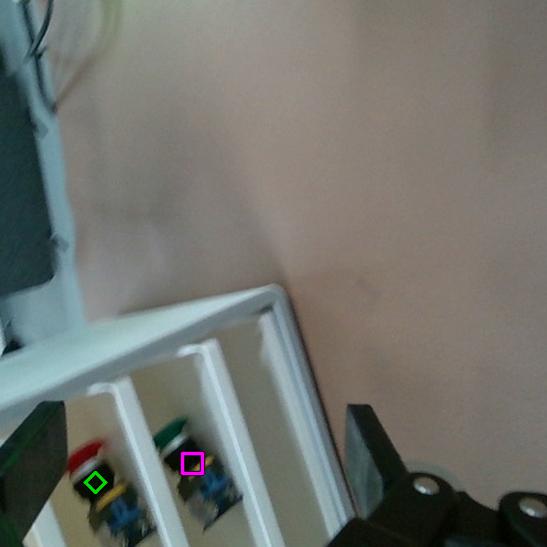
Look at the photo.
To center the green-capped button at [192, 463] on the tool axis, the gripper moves 0.024 m to the left and 0.122 m down.
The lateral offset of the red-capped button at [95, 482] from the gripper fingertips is 0.088 m to the left.
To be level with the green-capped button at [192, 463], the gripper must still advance 0.202 m.
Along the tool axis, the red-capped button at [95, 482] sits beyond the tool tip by 0.168 m.
